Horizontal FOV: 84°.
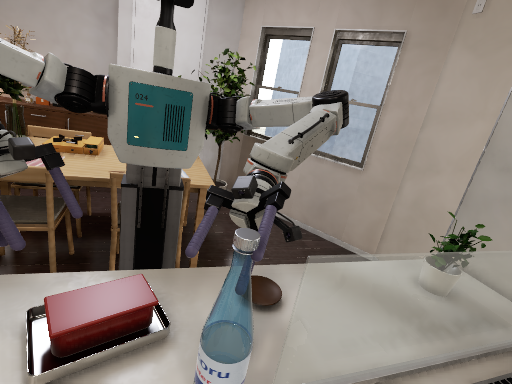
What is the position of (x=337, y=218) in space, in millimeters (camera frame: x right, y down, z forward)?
(846, 275, 2940)

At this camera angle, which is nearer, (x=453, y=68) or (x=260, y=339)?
(x=260, y=339)

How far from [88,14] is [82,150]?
2.18 m

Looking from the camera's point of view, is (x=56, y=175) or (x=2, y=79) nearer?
(x=56, y=175)

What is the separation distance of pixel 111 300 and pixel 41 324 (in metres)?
0.13

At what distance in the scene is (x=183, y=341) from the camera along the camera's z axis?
0.53 meters

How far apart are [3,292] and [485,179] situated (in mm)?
1378

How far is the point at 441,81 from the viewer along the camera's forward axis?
2.23 meters

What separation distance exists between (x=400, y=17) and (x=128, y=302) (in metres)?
2.85

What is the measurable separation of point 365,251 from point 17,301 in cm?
277.0

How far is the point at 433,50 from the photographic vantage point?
7.362 ft

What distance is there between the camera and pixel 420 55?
90.58 inches

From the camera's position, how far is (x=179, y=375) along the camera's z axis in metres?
0.47

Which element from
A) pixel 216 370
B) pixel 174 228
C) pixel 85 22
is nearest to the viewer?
pixel 216 370

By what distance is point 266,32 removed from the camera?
318.9 centimetres

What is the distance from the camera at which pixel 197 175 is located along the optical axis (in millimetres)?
2007

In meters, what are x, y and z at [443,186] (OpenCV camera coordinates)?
(1.430, -0.042, 2.161)

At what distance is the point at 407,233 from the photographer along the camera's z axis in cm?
243.0

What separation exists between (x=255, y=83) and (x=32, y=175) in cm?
255.0

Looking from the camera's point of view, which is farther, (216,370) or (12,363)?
(12,363)

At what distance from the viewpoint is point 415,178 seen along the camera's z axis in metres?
2.39

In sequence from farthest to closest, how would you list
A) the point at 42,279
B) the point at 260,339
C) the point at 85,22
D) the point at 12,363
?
the point at 85,22 > the point at 42,279 > the point at 260,339 > the point at 12,363

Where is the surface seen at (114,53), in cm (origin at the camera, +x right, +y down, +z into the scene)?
(-168.0, -164.4, 336.3)
